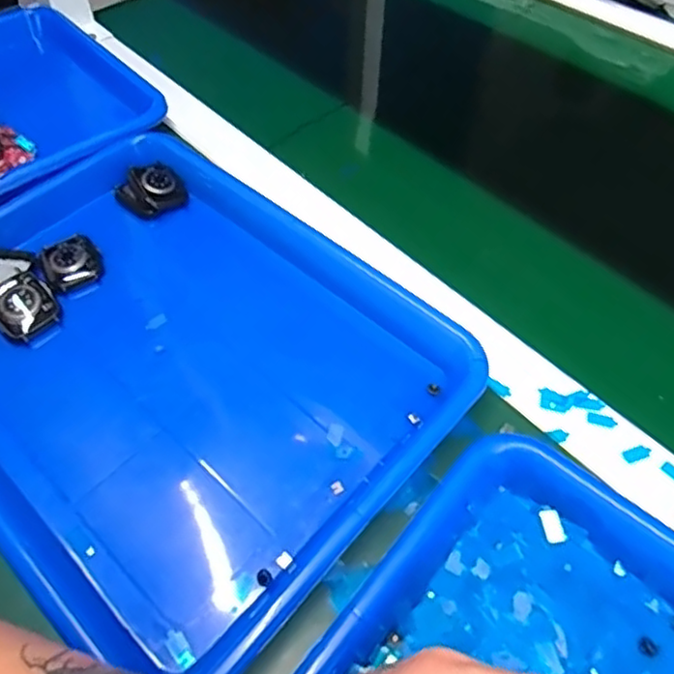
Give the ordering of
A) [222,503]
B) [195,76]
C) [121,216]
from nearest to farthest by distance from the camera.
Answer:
[222,503], [121,216], [195,76]

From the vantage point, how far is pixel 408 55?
5.772 feet

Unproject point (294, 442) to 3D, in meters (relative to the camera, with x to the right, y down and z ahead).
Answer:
(-0.024, 0.057, 0.366)

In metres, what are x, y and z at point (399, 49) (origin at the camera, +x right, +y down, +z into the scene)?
(0.175, -0.804, 1.738)

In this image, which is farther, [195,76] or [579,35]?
[195,76]

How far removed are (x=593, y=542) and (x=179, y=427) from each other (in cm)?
22.4

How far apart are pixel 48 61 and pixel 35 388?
1.267 feet

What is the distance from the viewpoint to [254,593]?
1.067 feet

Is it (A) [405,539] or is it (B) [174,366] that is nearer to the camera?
(A) [405,539]

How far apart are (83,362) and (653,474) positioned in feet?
1.093

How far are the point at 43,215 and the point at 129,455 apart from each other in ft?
0.663

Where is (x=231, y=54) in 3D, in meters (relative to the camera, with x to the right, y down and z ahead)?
(-0.149, -0.397, 0.868)

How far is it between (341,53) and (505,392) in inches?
28.84

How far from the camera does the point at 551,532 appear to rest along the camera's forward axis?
340 mm

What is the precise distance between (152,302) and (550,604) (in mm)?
283

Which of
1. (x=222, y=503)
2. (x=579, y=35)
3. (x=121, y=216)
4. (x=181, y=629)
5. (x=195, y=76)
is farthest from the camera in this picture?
(x=195, y=76)

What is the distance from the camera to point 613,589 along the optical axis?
1.068ft

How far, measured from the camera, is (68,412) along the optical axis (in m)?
0.381

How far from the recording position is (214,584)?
327 millimetres

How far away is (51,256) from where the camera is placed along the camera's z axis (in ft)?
1.407

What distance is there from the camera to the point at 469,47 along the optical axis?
1.795 metres

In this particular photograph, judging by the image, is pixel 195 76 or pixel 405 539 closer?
pixel 405 539

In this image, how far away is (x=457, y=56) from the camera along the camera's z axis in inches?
71.36
